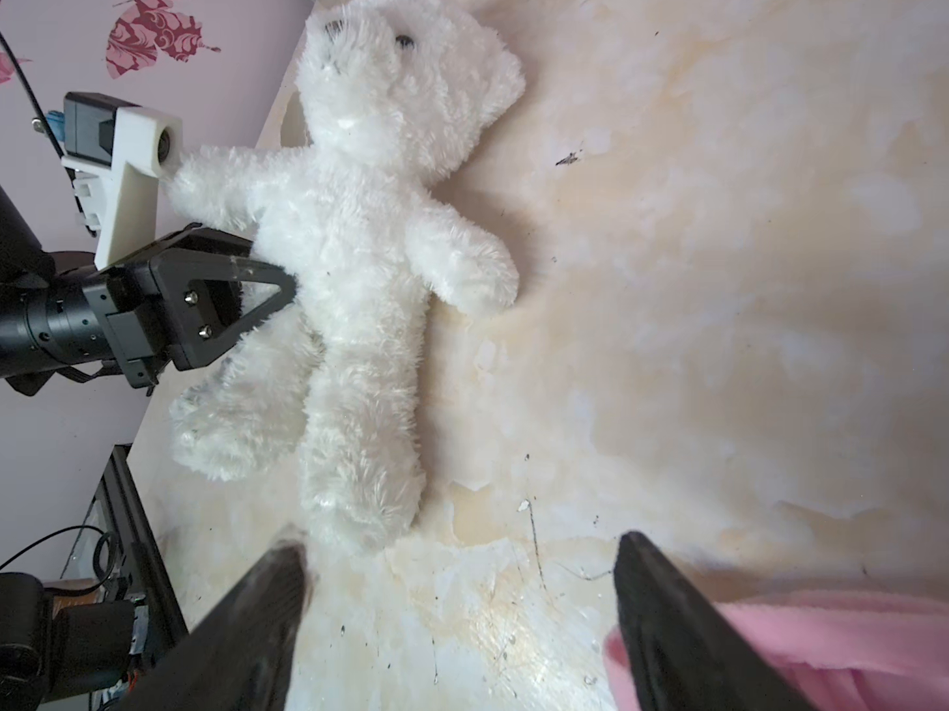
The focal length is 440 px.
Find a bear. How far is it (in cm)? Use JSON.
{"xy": [365, 221], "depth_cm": 25.6}
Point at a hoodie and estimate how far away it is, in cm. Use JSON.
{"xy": [899, 641], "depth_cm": 12.5}
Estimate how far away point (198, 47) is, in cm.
62.1
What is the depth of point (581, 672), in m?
0.176
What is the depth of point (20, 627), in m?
0.322
